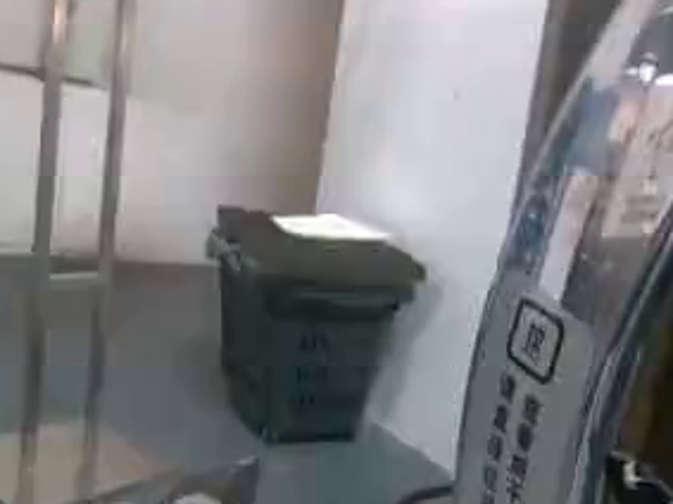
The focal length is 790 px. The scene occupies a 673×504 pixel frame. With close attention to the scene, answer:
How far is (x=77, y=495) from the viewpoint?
1.352m

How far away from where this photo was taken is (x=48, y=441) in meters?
1.556

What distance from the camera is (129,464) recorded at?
4.916 ft

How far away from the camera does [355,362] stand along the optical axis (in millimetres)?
1699

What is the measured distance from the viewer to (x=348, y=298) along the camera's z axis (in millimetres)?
1628

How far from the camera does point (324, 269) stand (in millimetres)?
1632

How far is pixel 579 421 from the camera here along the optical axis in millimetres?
207

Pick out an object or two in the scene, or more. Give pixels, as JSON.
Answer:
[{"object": "small sticker", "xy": [531, 338]}, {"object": "dryer door", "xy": [631, 238]}]

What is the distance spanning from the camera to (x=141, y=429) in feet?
5.511
